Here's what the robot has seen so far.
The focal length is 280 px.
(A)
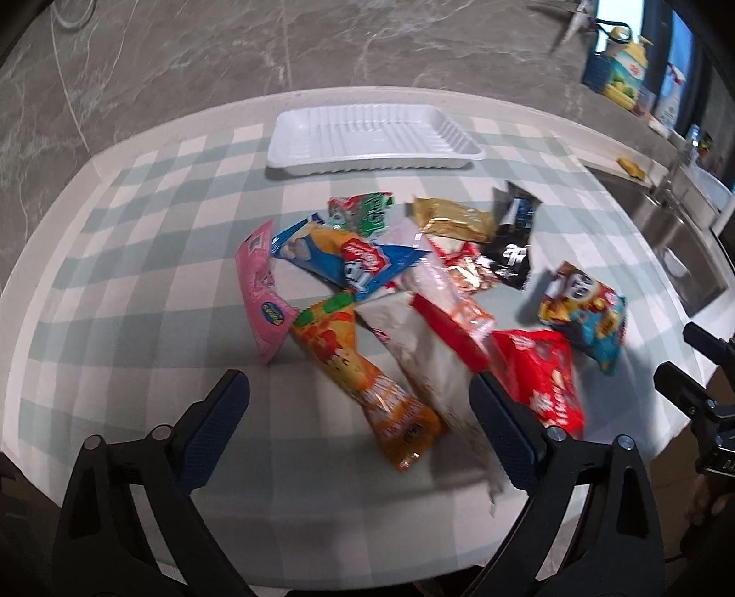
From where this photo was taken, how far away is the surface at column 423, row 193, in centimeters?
36.1 centimetres

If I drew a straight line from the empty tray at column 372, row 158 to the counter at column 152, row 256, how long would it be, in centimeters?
33.7 centimetres

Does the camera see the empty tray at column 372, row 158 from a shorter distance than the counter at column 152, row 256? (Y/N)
N

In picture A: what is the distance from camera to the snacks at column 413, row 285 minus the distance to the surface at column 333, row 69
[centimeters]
-20.7 centimetres

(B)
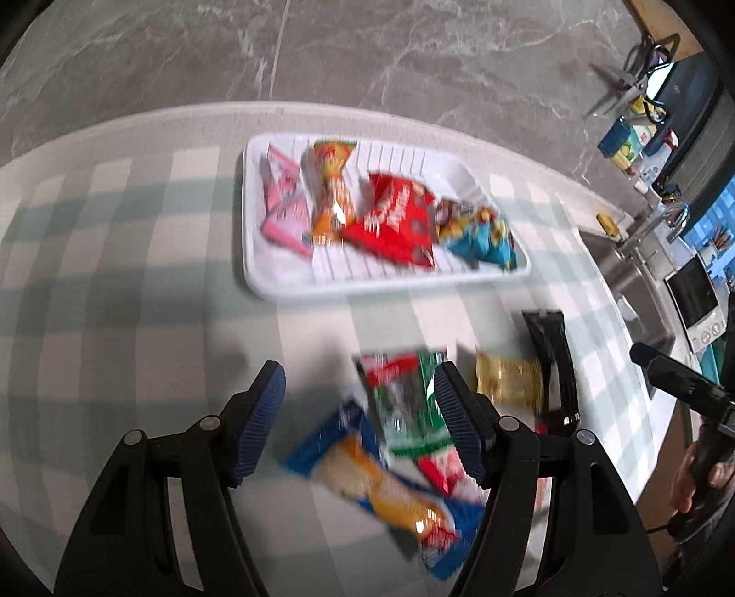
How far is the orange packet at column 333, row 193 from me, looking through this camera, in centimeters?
25.2 centimetres

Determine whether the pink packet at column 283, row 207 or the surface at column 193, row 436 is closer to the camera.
the surface at column 193, row 436

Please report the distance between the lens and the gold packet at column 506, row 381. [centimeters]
21.1 centimetres

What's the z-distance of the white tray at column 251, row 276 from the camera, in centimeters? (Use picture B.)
19.1 centimetres

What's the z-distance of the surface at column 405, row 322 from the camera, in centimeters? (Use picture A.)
22.2 centimetres

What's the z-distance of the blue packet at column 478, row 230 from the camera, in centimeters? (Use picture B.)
26.7 centimetres

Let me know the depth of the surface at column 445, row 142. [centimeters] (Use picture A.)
46.5 centimetres

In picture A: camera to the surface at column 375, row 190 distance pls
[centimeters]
36.8 centimetres

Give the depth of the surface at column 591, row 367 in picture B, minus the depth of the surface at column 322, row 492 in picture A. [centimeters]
7.8 centimetres

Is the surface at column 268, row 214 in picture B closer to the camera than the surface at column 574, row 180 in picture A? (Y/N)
Y

